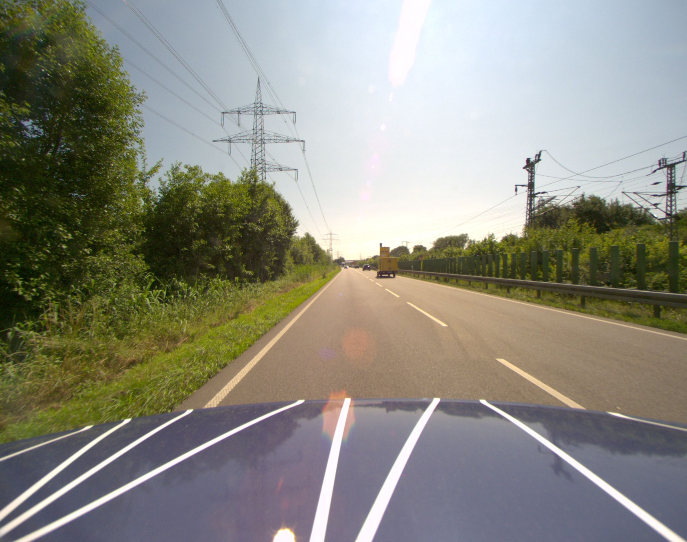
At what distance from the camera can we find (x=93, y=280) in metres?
7.39

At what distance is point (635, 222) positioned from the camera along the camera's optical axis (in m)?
38.6

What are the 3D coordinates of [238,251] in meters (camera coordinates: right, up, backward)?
(-5.84, 1.10, -14.77)

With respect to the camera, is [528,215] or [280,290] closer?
[280,290]

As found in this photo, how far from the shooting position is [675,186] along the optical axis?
23529 millimetres

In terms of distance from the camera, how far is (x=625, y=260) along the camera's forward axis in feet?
33.5

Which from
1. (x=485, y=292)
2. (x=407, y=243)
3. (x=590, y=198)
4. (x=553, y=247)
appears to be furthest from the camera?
(x=407, y=243)

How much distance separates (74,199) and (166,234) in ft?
13.9

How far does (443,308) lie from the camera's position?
9540mm

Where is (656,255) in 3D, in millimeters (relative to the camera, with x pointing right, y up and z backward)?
(11574, 585, -9494)

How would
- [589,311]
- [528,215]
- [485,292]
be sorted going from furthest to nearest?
[528,215] → [485,292] → [589,311]

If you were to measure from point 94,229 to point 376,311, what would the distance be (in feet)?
26.6

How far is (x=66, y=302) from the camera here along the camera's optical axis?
19.5 feet

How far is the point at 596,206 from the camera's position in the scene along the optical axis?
42613 mm

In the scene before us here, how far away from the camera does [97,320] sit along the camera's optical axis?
556cm

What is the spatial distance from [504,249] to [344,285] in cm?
1316

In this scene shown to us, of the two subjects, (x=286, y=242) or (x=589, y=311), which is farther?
(x=286, y=242)

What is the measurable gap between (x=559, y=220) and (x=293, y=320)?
58.5m

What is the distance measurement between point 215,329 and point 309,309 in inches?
143

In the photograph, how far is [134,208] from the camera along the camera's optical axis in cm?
793

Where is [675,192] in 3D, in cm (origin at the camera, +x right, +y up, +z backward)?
(3000, 705, -2310)

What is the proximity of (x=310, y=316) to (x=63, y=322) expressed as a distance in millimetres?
5601
